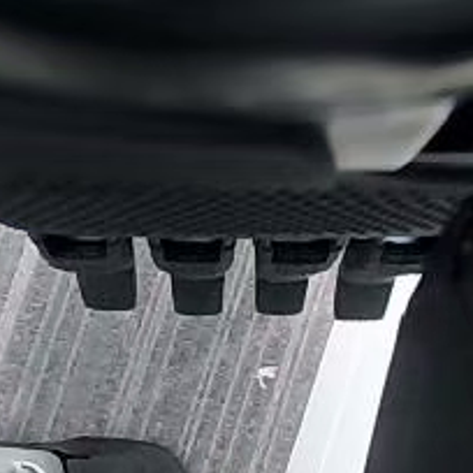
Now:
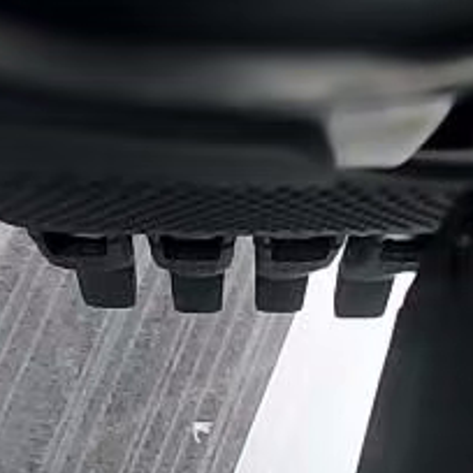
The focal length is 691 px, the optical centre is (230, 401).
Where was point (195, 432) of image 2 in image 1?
[261, 378]
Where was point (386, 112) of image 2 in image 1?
on the gripper
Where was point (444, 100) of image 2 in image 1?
on the gripper
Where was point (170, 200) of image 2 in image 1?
on the gripper
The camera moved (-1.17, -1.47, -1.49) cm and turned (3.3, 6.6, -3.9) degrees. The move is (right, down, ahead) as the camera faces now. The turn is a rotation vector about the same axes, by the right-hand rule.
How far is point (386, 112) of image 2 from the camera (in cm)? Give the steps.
Same point in image 1: it moves with the camera, so can't triangulate
Depth by eye ~ 5.7 cm
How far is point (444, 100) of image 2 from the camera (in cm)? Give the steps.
Same point in image 1: it moves with the camera, so can't triangulate
Depth by eye ~ 5.6 cm
